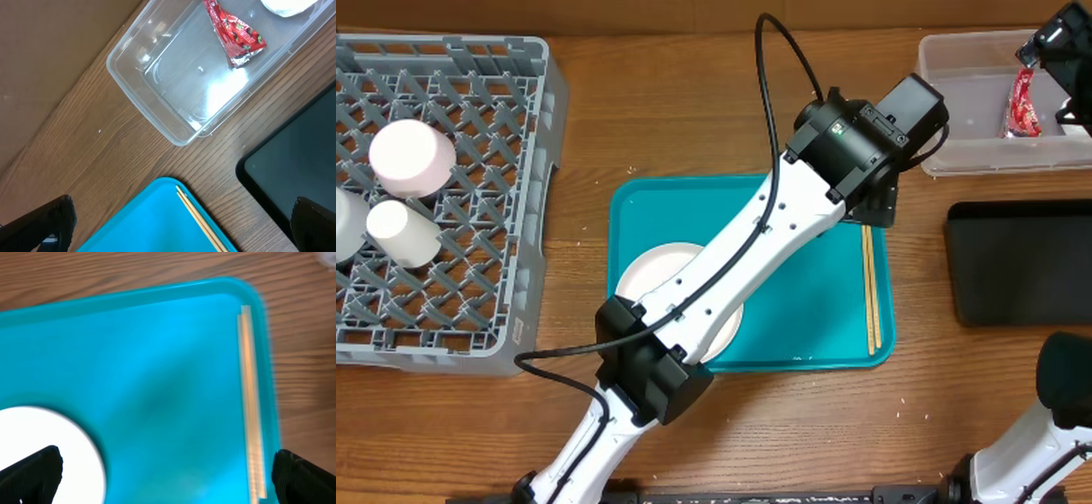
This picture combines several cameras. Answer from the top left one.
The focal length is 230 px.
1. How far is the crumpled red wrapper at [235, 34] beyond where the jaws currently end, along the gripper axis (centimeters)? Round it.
33
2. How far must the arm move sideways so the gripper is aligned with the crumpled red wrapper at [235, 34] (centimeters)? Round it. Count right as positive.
+9
